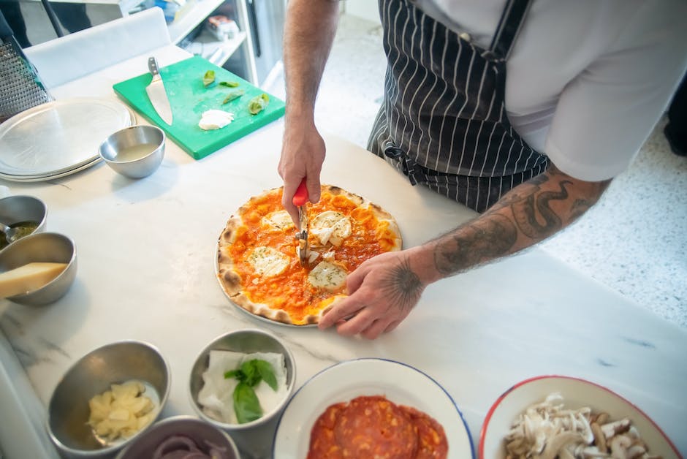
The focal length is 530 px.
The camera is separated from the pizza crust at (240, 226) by 881 millimeters.
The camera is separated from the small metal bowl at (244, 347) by 658 millimeters.
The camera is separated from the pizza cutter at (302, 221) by 830 millimeters.
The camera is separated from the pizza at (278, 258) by 851 millimeters.
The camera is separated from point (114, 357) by 652 millimeters.
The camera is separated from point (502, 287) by 781 millimeters.
